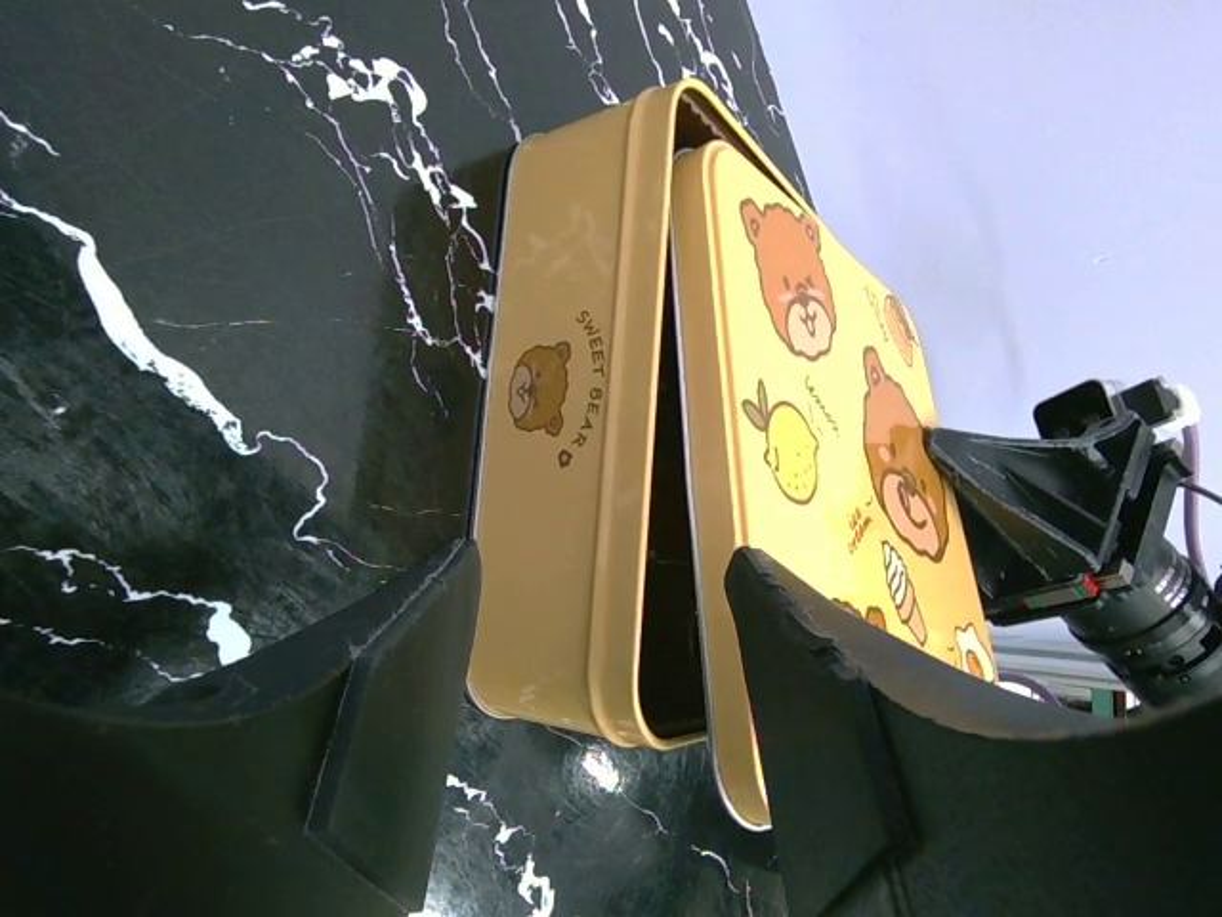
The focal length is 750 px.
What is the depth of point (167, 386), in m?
0.145
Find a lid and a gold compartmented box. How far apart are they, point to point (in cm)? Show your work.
Lid: pixel (808, 396), depth ≈ 21.8 cm
Gold compartmented box: pixel (634, 463), depth ≈ 17.7 cm
Gap across the image ≈ 5.6 cm
Depth gap = 21.8 − 17.7 = 4.1 cm
Total distance = √(gap across the image² + depth gap²) = √(5.6² + 4.1²) = 6.9 cm
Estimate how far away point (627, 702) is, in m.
0.172
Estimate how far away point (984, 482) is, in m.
0.301
